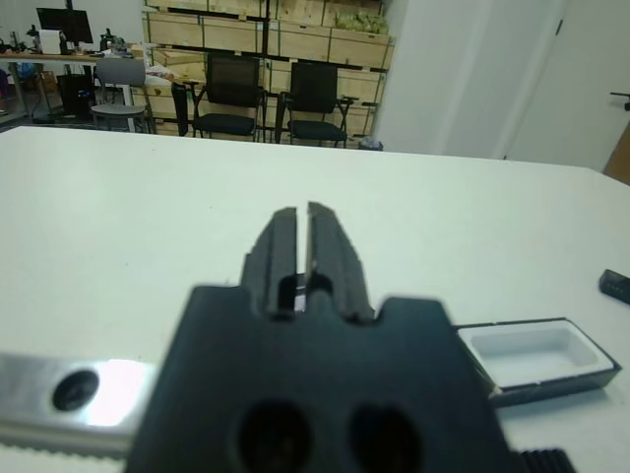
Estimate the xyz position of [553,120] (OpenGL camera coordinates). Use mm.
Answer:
(1942, 891, -2165)

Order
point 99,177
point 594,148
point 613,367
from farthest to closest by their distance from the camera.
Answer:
point 594,148 > point 99,177 > point 613,367

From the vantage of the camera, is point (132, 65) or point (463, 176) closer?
point (463, 176)

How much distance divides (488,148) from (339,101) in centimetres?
142.7

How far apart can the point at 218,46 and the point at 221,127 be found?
3.482 feet

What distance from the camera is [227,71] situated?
7.335 feet

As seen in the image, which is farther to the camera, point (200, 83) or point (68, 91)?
point (68, 91)

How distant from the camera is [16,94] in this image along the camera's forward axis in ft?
10.97

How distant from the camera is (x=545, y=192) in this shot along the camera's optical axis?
54.3cm

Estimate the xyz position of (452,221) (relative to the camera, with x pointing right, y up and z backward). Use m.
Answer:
(0.210, 0.023, -0.395)

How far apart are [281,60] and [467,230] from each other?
2567mm

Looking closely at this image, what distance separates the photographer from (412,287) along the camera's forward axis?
26.7 centimetres

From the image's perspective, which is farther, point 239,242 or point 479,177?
point 479,177

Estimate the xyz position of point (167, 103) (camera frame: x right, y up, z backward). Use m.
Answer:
(-1.071, 1.107, -2.394)

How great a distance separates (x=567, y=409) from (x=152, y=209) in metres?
0.41

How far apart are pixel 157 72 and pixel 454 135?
267.5cm

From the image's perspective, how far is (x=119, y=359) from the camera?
0.590ft

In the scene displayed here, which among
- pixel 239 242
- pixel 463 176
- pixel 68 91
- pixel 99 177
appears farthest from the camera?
pixel 68 91

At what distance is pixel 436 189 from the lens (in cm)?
49.8

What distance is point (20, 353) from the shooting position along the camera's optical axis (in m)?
0.17

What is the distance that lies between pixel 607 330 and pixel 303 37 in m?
2.81

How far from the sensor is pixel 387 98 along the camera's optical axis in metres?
2.62

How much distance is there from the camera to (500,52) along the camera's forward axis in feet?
7.49
